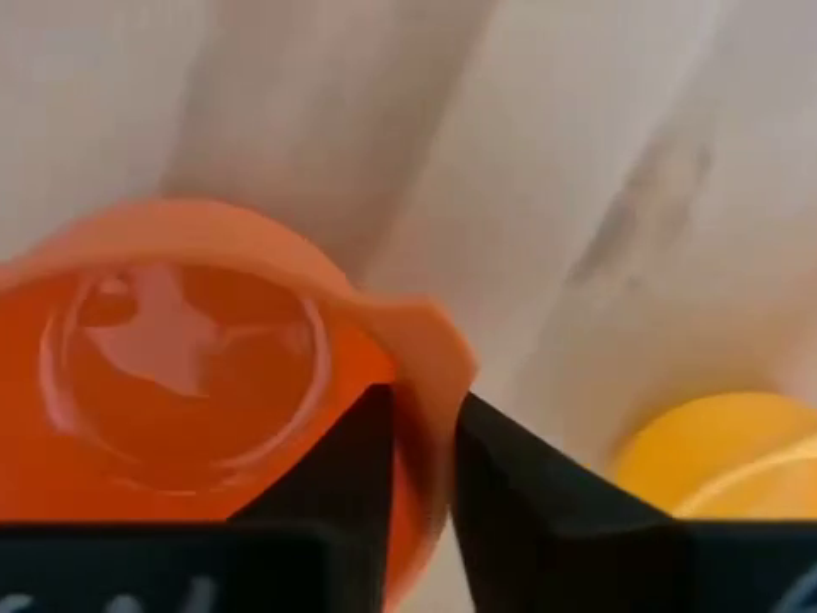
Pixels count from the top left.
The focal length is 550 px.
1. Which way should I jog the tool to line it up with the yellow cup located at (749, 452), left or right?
right
